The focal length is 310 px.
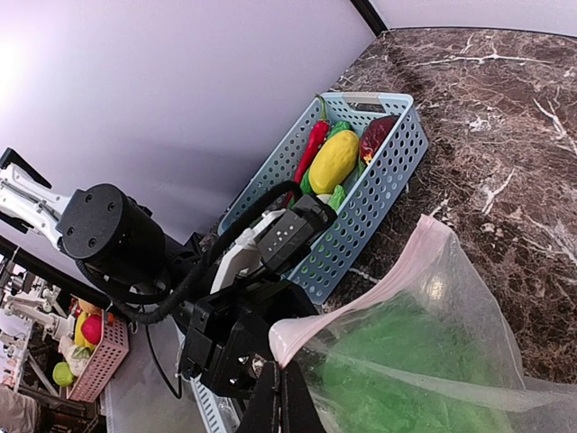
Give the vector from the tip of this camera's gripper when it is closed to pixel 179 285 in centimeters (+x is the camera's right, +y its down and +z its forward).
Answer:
(-7.2, -0.3, 11.5)

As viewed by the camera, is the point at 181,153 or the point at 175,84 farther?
the point at 181,153

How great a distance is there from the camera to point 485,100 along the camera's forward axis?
0.354 metres

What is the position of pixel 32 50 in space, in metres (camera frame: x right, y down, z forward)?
(-0.495, -0.333, 0.417)

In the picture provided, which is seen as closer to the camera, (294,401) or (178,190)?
(294,401)

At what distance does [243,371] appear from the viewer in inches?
7.33

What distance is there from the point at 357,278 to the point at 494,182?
0.670 feet

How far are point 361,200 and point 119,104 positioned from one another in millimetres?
514

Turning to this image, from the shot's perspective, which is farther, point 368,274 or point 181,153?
point 181,153

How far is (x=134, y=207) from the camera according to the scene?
194 mm

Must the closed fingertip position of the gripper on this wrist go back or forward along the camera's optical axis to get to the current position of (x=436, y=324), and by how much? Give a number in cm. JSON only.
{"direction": "forward", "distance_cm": 8.5}

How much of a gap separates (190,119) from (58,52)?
12.97 inches

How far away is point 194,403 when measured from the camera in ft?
1.402

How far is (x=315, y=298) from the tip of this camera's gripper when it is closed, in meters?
0.282

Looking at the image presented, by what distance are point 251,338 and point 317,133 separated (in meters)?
0.391

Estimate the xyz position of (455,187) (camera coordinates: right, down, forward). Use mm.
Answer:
(213, -36, 332)

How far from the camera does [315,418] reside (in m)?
0.062

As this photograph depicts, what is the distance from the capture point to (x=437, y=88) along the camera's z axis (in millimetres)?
433

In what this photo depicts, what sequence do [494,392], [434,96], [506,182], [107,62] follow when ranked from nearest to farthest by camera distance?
[494,392], [506,182], [434,96], [107,62]

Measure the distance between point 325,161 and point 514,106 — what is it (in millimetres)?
288

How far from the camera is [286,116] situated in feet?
2.331

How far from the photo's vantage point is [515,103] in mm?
315

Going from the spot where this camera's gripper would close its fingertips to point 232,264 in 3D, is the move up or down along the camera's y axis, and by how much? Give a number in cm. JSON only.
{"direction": "up", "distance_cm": 2.0}

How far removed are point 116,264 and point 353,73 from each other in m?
0.642

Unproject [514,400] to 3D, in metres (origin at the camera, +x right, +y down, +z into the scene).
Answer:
(0.183, 0.144, 0.163)

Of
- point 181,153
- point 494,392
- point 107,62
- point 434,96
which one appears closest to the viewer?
point 494,392

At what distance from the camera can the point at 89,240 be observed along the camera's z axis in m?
0.175
